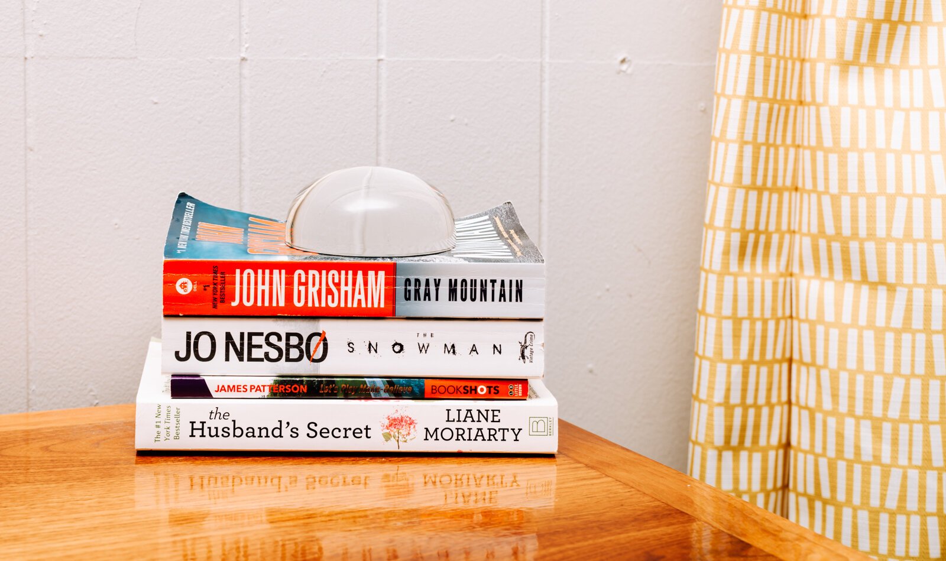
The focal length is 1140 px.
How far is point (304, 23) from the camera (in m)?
0.731
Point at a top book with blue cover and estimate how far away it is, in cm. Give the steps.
Position in the image: (347, 284)
Edges: (165, 264), (543, 278)
Apparent span = sqrt((543 - 165)^2 + (278 - 264)^2) = 378 px
True span: about 18.9 cm
Distance from the camera = focal length * true span / apparent span = 1140 * 18.9 / 378 = 57.0 cm
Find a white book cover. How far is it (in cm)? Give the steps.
Position in the image: (342, 421)
Edges: (137, 418), (557, 427)
Apparent span = sqrt((557 - 137)^2 + (427 - 418)^2) = 420 px
True span: about 21.0 cm
Distance from the camera = focal length * true span / apparent span = 1140 * 21.0 / 420 = 57.0 cm
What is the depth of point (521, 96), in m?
0.761
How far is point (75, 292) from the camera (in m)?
0.725
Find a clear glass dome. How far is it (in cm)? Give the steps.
Position in the image: (371, 215)
Edges: (290, 215), (452, 217)
Apparent span = sqrt((452 - 290)^2 + (217 - 215)^2) = 162 px
True span: about 8.4 cm
Distance from the camera = focal length * true span / apparent span = 1140 * 8.4 / 162 = 59.1 cm
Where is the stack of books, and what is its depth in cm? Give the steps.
Position in the image: (345, 343)
Edges: (155, 340), (541, 346)
Apparent span = sqrt((541 - 155)^2 + (346 - 340)^2) = 386 px
True span: about 19.3 cm
Distance from the camera = focal length * true span / apparent span = 1140 * 19.3 / 386 = 57.0 cm
